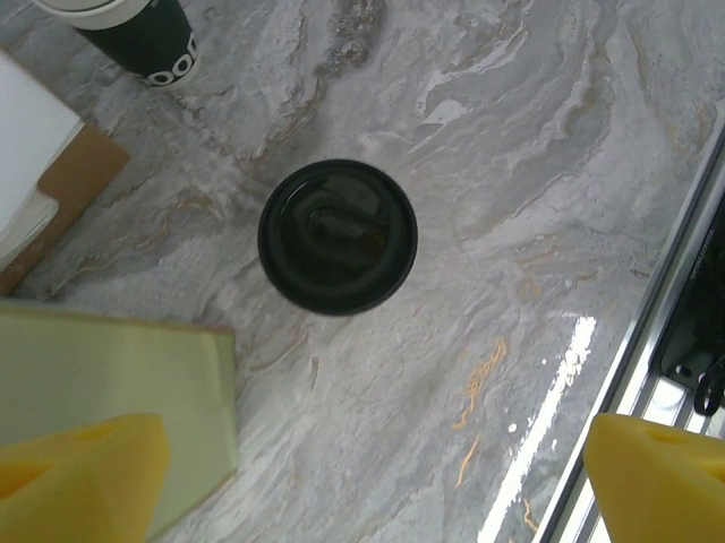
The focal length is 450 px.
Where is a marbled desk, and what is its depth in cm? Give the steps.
Pixel: (544, 170)
Edges: (33, 271), (651, 271)
Size in the image = 651 − 33 = 618 px
Real size ≈ 50.2 cm
Distance from the camera = focal length × real size / size in the image = 450 × 50.2 / 618 = 36.6 cm
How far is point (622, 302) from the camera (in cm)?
33.8
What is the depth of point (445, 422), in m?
0.331
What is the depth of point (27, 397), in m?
0.142
